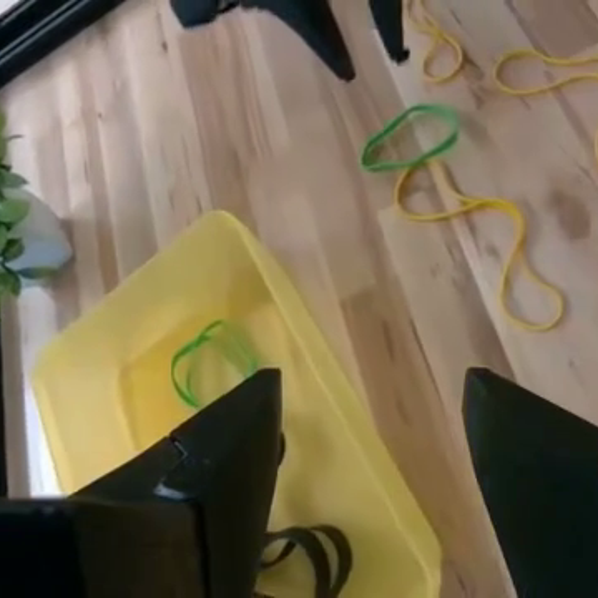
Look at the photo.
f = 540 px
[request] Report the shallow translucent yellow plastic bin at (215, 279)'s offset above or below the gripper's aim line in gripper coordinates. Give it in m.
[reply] 0.062 m down.
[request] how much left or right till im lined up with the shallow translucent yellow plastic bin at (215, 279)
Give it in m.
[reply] 0.098 m left.
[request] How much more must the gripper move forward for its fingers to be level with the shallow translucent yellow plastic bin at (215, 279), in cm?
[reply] Approximately 27.7 cm.
